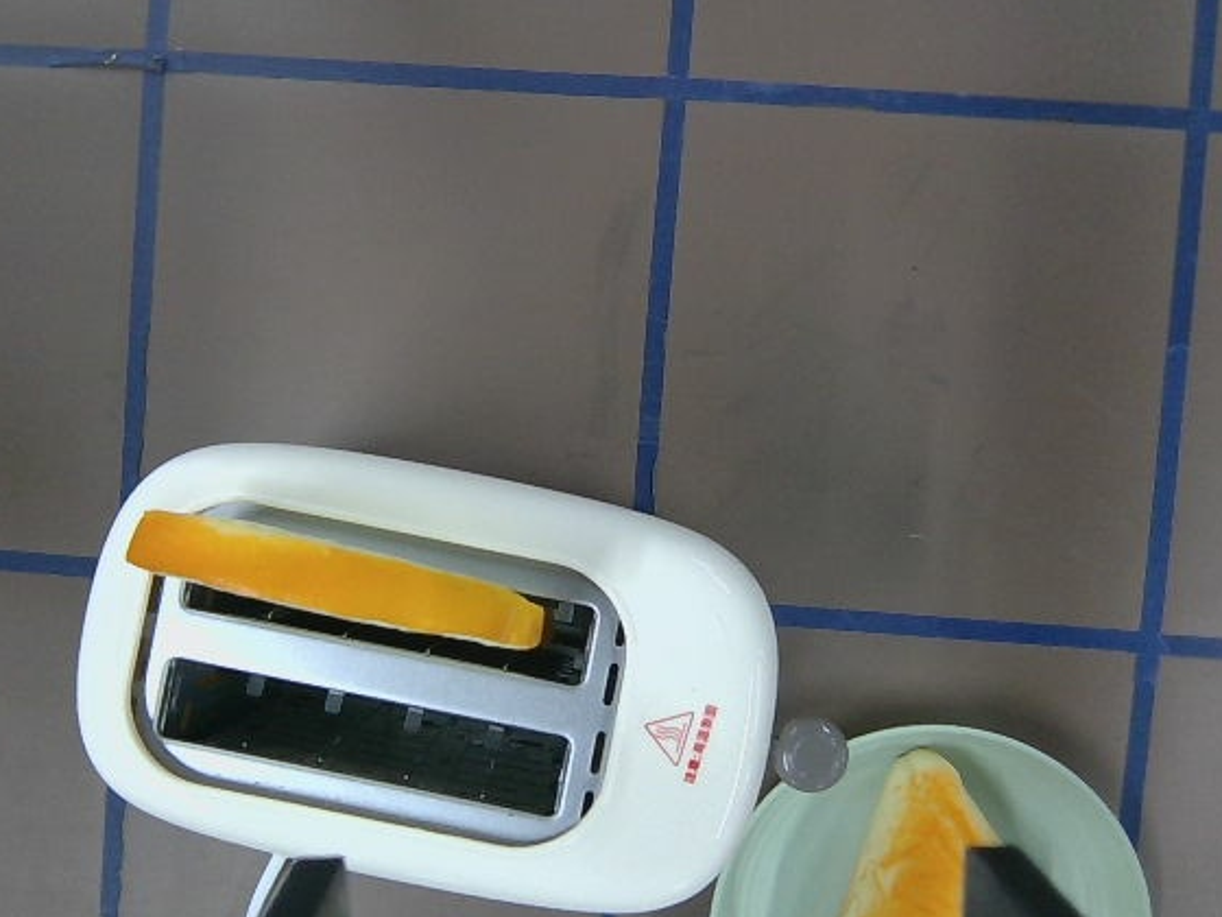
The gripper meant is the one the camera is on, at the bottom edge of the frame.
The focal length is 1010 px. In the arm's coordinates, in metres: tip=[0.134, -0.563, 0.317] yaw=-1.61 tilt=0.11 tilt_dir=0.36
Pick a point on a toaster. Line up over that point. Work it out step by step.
Toaster: pixel (581, 769)
Going straight down, the gripper lands at: (637, 699)
Error right in the picture ≈ -0.017 m
Error up in the picture ≈ -0.023 m
Picture right, in the arm's axes = (cos(yaw), sin(yaw)) = (cos(-1.61), sin(-1.61)) = (-0.039, -0.999)
Picture up, in the arm's axes = (-sin(yaw), cos(yaw)) = (0.999, -0.039)
Move = error right · picture right + error up · picture up = -0.017 · (-0.039, -0.999) + (-0.023) · (0.999, -0.039) = (-0.022, 0.018) m
New position = tip + move = (0.134, -0.563) + (-0.022, 0.018) = (0.112, -0.545) m
Distance to move = √((-0.022)² + 0.018²) = 0.028 m
Lined up before moving (within 0.02 m)? 0.028 ≥ 0.02, so no
